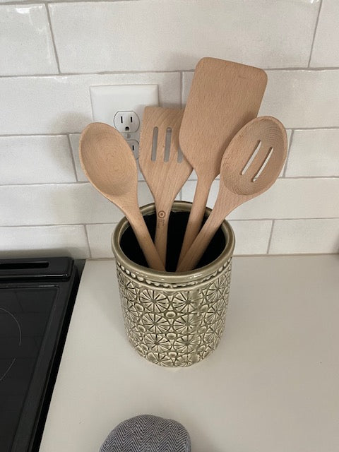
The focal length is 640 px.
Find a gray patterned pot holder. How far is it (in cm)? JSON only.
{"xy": [147, 436], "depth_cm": 63.9}
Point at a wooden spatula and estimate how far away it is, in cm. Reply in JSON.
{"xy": [215, 124], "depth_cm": 68.5}
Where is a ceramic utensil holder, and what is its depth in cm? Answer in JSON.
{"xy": [171, 294], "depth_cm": 64.9}
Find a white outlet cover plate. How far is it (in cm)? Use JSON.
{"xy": [122, 102], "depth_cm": 74.5}
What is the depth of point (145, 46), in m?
0.713
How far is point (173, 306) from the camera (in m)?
0.658
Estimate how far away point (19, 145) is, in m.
0.783
